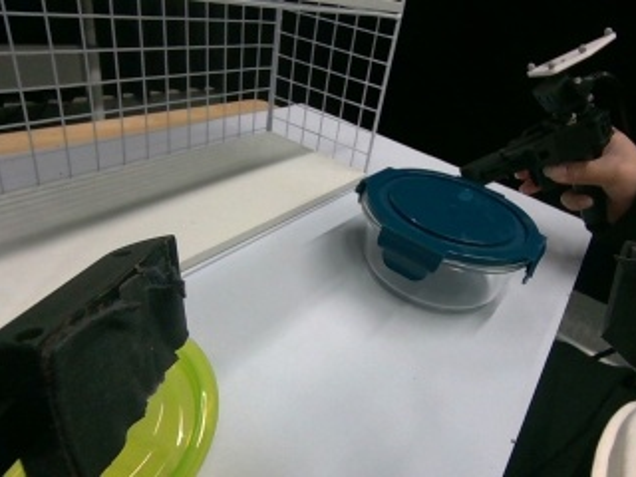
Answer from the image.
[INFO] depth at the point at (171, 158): 46.2 centimeters.
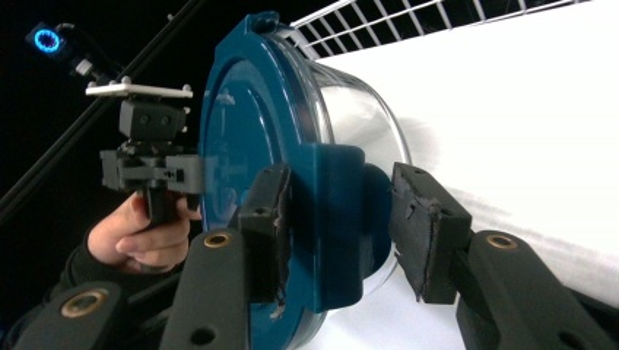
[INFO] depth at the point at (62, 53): 91.8 centimeters.
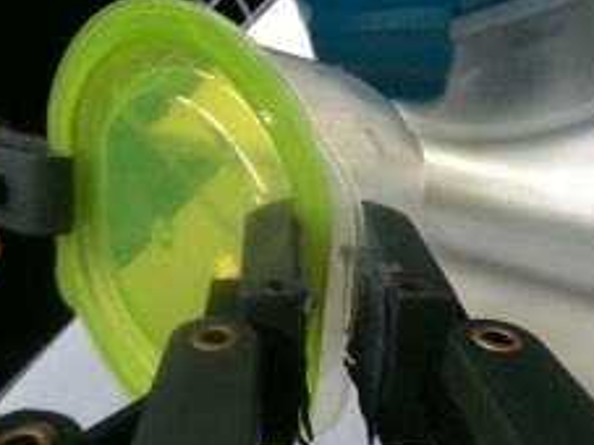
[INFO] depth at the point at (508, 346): 7.1 centimeters.
